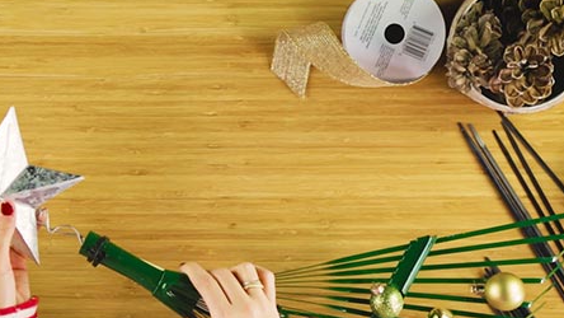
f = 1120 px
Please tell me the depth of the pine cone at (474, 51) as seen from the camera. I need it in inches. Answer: 45.9 in
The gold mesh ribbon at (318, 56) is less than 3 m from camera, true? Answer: yes
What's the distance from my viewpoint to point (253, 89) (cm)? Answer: 121.1 cm
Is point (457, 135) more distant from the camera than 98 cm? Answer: yes
